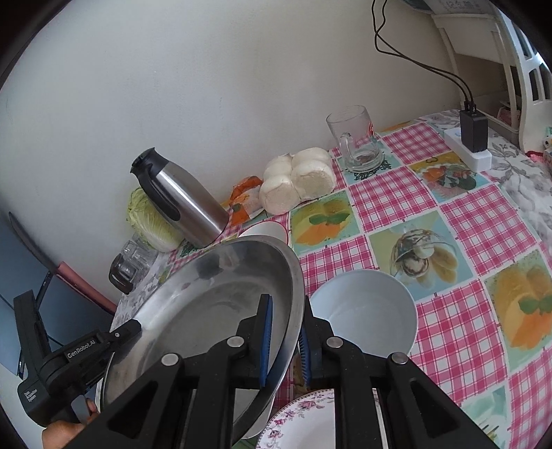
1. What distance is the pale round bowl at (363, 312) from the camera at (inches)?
7.5 in.
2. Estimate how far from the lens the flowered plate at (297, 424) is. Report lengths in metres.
0.148 m.
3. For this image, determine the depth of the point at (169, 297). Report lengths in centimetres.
22.0 cm.
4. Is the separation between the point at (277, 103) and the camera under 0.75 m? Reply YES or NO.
YES.
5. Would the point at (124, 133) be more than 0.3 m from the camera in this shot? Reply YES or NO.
YES.
